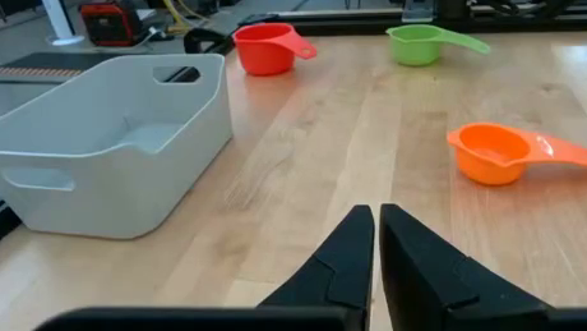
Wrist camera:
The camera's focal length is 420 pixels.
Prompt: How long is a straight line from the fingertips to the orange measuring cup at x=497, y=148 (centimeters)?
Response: ~27 cm.

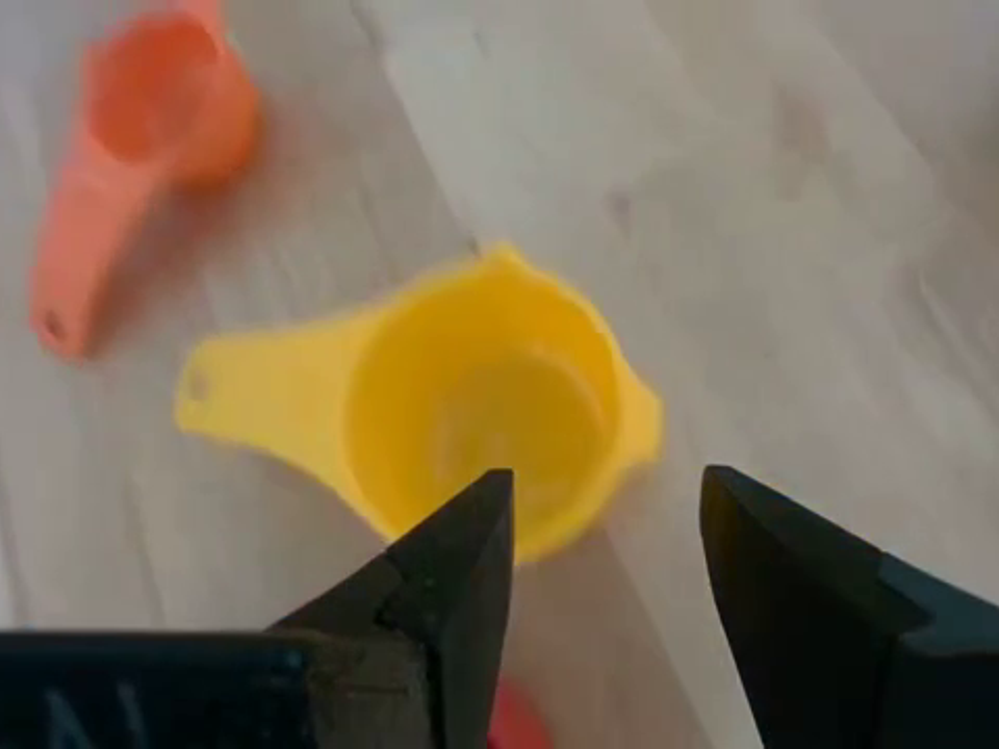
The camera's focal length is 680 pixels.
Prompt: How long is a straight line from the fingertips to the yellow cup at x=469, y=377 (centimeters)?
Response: ~11 cm.

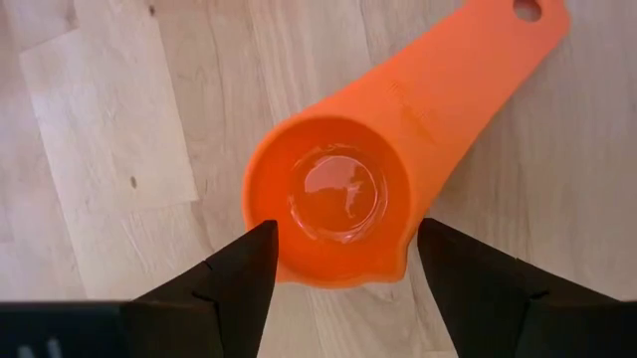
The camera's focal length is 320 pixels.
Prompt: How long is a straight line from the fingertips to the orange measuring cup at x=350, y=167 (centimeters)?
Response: ~3 cm.

